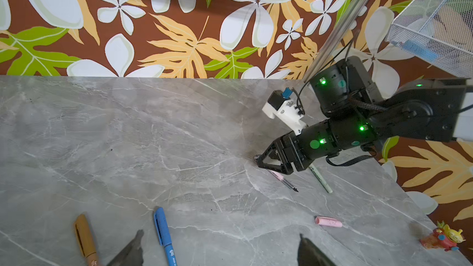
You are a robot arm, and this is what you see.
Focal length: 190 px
**Question:** What distance lies between the pink pen cap and the tips of the gripper?
A: 25.1 inches
B: 14.9 inches
**Answer:** B

**Question:** Need to know: does aligning with the brown pen seen at (84, 238) require a leftward move of the jaws?
A: Yes
B: No
**Answer:** A

**Question:** Is the blue pen seen at (160, 222) within a radius of 16 inches around the gripper fingertips?
A: Yes
B: No
**Answer:** A

**Question:** Distance the end effector must still advance to draw even with the brown pen seen at (84, 238)?
A: 9.6 inches
B: 37.9 inches
C: 19.1 inches
D: 4.8 inches
**Answer:** D

